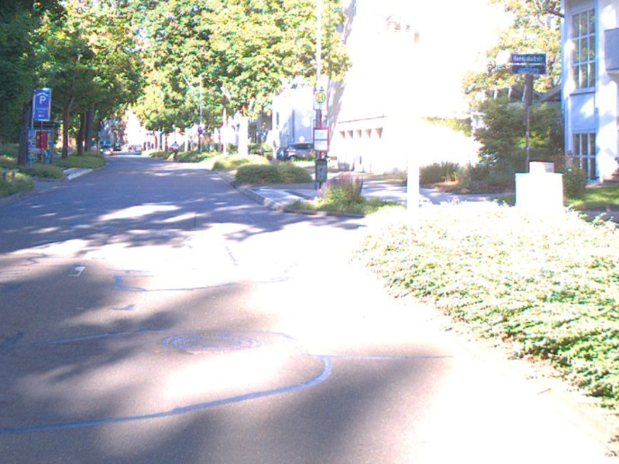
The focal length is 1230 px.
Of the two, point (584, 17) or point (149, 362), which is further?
point (584, 17)

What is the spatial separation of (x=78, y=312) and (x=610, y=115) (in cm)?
2573

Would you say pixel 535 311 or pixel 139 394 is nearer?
pixel 139 394

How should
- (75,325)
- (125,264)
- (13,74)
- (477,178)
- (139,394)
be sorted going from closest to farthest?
1. (139,394)
2. (75,325)
3. (125,264)
4. (477,178)
5. (13,74)

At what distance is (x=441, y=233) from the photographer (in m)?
13.0

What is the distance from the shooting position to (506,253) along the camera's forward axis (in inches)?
435

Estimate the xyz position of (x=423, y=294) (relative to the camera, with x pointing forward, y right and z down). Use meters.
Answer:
(12.07, 1.09, 0.57)

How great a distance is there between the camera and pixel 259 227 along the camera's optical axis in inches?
877

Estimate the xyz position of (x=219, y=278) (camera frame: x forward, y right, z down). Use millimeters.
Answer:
(14114, -1031, 509)

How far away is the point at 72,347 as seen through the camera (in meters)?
9.19

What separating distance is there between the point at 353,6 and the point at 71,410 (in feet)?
221

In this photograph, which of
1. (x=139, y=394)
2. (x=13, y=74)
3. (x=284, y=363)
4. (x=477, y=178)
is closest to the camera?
(x=139, y=394)

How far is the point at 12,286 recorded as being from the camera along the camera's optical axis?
1312 centimetres

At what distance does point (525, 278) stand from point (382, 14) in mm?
64100

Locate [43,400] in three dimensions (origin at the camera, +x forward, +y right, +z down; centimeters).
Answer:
(729, -158, 95)

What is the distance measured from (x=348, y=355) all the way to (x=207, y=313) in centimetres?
248

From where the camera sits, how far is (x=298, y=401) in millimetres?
7517

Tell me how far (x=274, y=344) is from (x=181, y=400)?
6.61 ft

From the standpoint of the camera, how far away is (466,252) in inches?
456

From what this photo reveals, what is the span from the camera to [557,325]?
783cm

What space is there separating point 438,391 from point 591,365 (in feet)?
3.09

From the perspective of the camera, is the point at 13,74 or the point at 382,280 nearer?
the point at 382,280

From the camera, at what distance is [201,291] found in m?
12.9
